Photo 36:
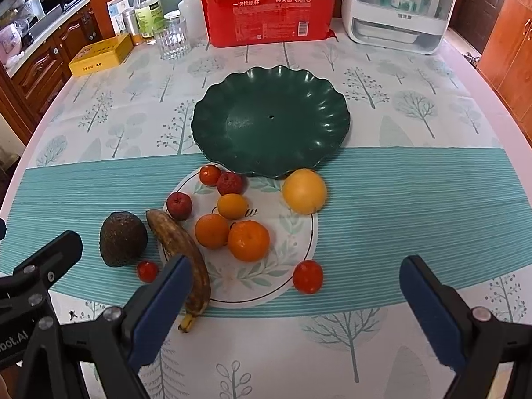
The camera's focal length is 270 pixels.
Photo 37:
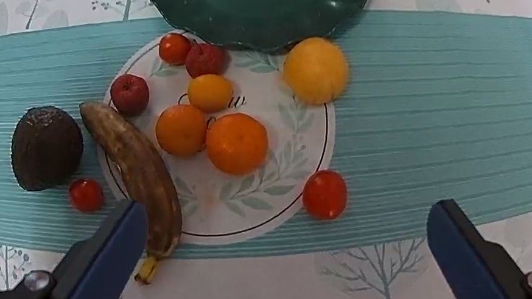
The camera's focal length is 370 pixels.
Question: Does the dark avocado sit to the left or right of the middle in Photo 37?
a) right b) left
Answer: b)

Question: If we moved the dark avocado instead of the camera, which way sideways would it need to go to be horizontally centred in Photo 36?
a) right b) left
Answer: a)

